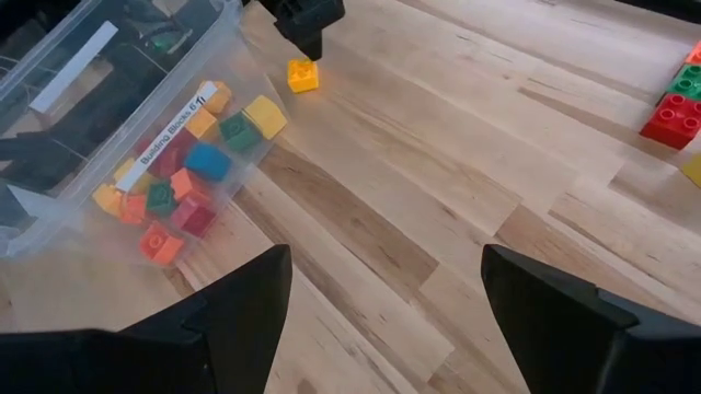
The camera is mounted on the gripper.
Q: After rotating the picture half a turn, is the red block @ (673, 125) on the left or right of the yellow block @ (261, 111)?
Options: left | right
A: left
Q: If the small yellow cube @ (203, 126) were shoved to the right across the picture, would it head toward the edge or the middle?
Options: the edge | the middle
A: the middle
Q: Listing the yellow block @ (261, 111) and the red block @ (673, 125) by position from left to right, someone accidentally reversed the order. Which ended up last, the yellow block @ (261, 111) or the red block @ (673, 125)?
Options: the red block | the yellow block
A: the yellow block
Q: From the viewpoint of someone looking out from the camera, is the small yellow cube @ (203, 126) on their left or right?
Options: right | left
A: left
